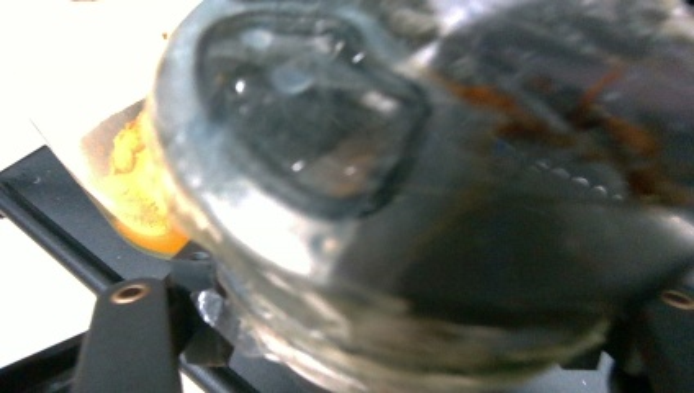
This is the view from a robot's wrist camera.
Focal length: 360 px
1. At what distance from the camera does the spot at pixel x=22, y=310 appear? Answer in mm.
136 millimeters.
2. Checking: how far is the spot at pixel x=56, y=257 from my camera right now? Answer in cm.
14.0 centimeters.
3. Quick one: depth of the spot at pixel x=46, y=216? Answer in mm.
148 millimeters.
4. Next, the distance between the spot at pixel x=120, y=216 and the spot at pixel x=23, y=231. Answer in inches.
3.3 inches.
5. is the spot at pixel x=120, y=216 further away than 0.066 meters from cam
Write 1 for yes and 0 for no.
1
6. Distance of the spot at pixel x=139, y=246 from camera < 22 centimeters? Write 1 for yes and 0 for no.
1
